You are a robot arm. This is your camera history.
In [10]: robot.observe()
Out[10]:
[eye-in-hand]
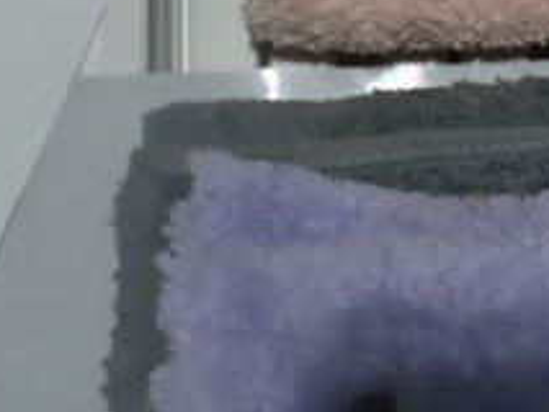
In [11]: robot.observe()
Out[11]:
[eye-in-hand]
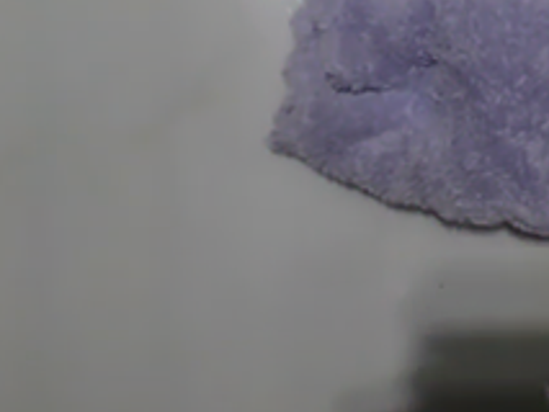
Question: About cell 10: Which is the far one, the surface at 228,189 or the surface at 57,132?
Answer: Probably the surface at 57,132.

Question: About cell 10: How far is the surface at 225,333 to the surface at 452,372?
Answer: It's about 37 mm.

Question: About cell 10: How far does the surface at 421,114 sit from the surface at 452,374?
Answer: 78 mm or so.

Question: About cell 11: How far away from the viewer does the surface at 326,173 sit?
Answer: About 389 mm.

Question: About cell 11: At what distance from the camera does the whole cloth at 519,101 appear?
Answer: It's roughly 348 mm from the lens.

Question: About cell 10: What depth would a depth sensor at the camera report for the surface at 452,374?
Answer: 183 mm from the camera.

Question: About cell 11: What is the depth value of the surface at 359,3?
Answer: The surface at 359,3 sits about 359 mm away.

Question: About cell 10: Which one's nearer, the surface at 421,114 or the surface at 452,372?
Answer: That would be the surface at 452,372.

